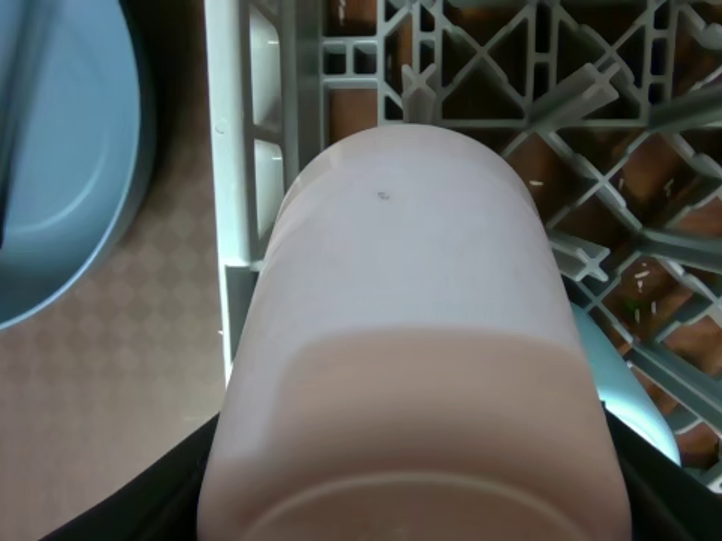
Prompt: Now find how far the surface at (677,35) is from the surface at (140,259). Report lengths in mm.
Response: 271 mm

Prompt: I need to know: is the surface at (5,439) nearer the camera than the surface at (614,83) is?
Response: no

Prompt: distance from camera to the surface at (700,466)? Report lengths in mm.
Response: 239 mm

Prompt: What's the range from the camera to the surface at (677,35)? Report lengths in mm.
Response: 196 mm

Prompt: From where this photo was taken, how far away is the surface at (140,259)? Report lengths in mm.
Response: 256 mm

